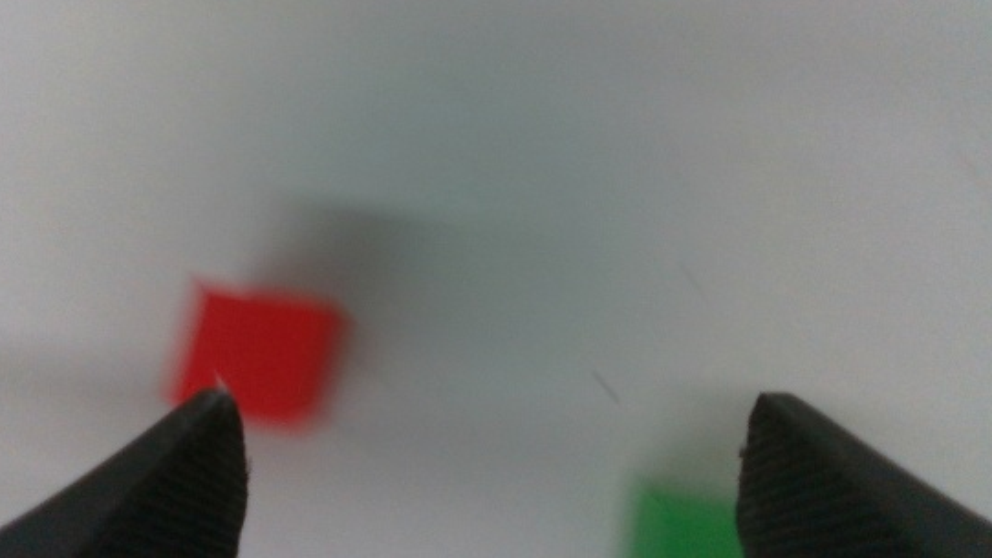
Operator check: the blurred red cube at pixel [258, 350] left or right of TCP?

left

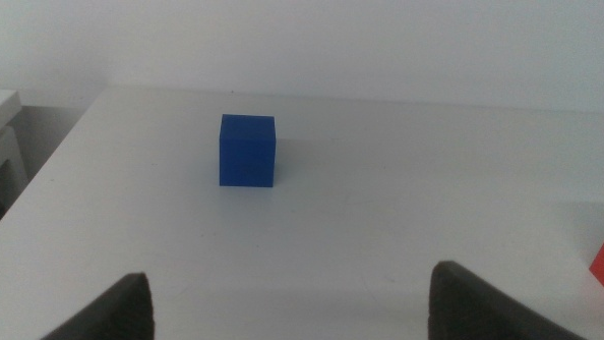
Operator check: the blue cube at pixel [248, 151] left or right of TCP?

left

